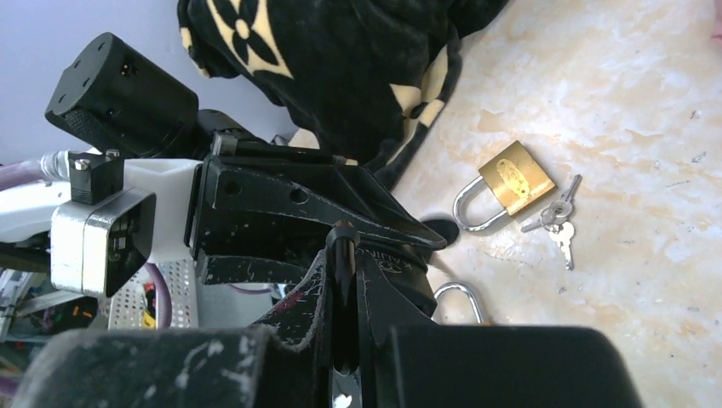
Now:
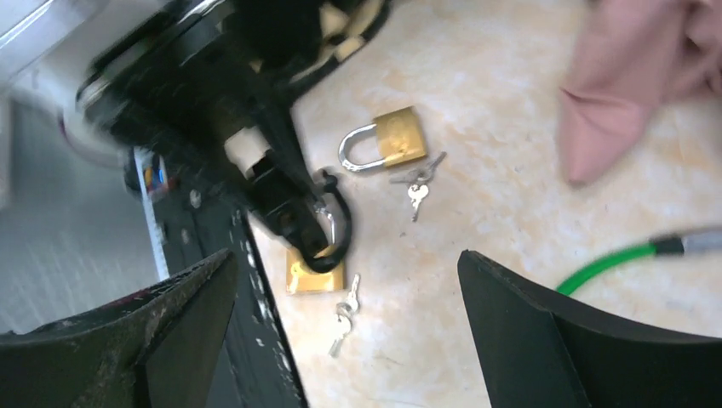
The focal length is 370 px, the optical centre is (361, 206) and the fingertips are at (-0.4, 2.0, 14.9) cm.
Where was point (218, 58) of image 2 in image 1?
[238, 187]
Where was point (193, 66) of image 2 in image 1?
[223, 202]
